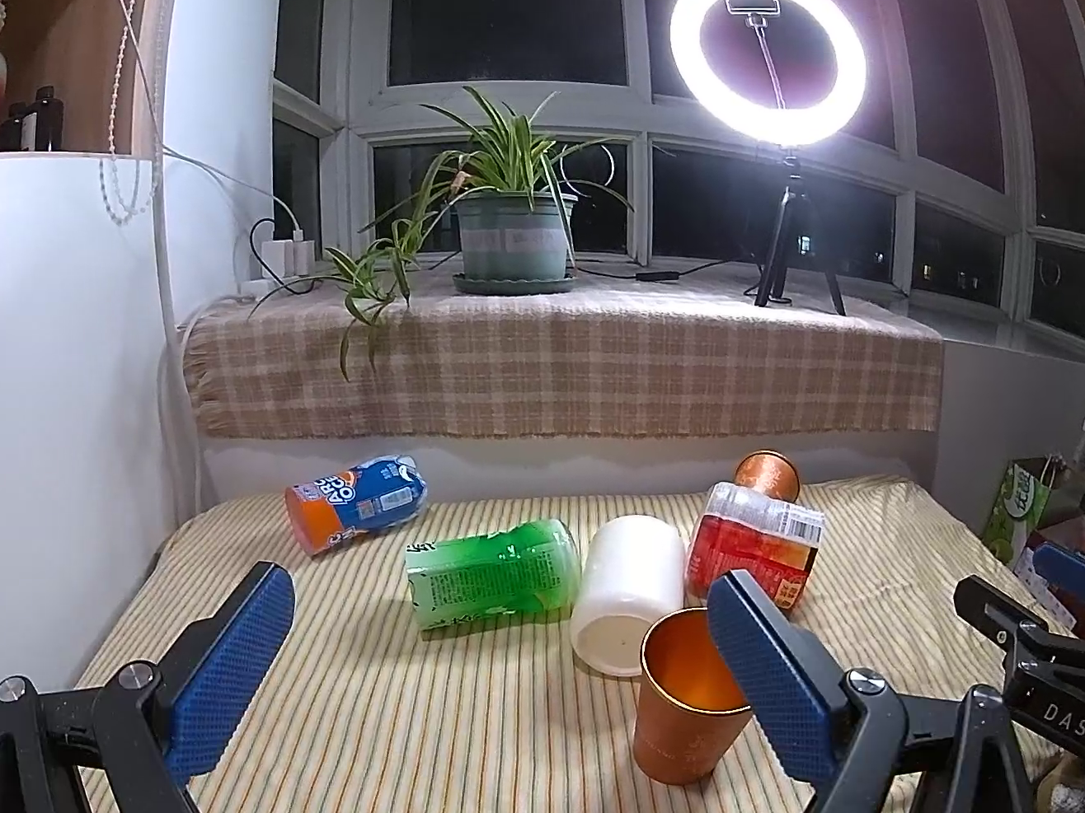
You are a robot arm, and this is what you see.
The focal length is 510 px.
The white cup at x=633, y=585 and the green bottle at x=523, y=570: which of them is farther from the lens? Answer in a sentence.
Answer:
Of the white cup at x=633, y=585 and the green bottle at x=523, y=570, the one with the larger depth is the green bottle.
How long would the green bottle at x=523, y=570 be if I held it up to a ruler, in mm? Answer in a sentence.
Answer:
A ruler laid along the green bottle at x=523, y=570 would read about 115 mm.
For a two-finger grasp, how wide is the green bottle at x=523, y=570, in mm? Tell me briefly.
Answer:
The green bottle at x=523, y=570 is approximately 56 mm in width.
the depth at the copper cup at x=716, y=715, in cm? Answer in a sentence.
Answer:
The copper cup at x=716, y=715 appears at a camera distance of 17.6 cm.
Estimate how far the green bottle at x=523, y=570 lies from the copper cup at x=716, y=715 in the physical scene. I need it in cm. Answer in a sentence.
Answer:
From the copper cup at x=716, y=715 to the green bottle at x=523, y=570 it is 17.3 cm.
